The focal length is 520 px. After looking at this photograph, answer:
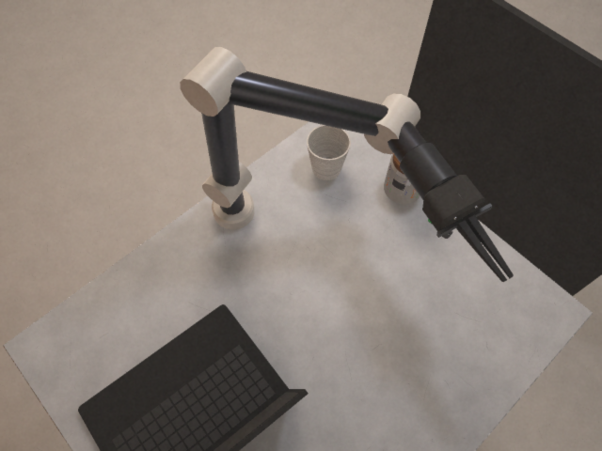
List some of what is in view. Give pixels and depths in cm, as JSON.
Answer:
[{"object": "laptop", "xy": [192, 394], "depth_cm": 91.0}, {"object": "cup", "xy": [327, 147], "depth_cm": 113.6}]

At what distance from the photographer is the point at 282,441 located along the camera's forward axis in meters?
0.886

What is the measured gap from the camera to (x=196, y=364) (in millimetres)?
936

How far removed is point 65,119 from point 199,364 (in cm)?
166.5

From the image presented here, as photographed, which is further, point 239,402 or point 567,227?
point 567,227

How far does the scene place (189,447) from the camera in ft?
2.852

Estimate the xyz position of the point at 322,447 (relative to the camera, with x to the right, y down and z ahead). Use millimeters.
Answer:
(36, 380, 882)

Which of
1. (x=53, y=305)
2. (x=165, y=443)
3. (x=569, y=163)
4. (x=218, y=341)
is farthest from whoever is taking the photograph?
(x=53, y=305)

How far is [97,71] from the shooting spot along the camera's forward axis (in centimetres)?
233.0

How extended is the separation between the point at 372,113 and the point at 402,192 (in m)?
0.299

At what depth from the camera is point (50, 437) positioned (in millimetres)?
1614

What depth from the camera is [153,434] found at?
0.880 m

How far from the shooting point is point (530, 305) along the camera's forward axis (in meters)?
1.000

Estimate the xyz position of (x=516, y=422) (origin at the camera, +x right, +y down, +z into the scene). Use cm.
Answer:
(68.4, 62.4, 163.6)

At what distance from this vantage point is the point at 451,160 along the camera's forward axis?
1.596 metres

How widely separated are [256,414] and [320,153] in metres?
0.562

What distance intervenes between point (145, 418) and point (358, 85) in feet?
5.839

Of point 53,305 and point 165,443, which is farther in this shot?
point 53,305
